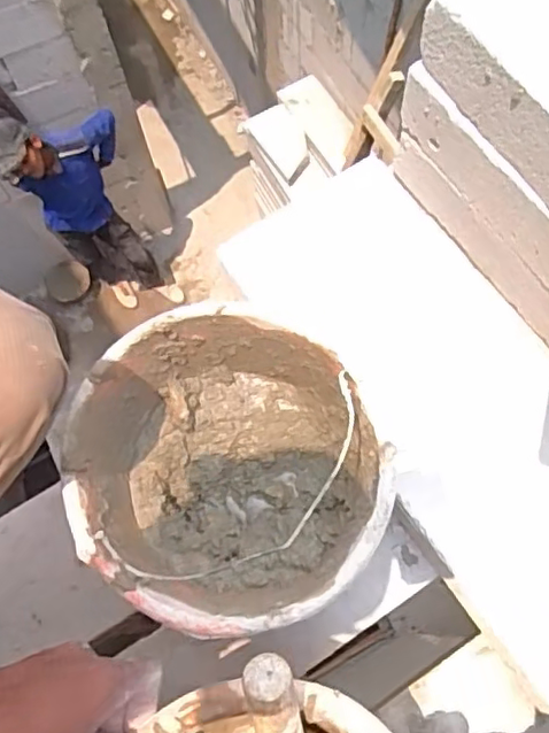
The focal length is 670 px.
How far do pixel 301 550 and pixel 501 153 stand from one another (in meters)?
0.358

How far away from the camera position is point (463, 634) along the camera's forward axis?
64.1 centimetres

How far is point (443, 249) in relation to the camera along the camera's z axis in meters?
0.669

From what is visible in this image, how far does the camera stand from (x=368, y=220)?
686 mm

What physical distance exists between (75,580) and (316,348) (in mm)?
338

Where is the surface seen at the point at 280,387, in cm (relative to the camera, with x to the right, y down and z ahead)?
(1.1, 1.9, 63.3)

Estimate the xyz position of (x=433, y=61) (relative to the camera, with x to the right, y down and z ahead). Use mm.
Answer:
(132, -247, 531)

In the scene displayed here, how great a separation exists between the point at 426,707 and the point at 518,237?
0.440 m

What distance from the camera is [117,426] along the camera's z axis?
0.575 meters

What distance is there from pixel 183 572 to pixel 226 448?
117 millimetres

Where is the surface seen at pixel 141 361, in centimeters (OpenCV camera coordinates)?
(-10.6, -0.5, 58.0)

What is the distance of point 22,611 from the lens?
66.0 centimetres

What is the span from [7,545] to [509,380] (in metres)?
0.510

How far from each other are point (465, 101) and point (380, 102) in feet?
6.459

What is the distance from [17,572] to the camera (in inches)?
26.55

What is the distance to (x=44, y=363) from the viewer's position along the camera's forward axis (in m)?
0.429

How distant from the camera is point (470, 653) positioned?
63.4 cm

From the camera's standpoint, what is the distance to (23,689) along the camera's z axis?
15.62 inches
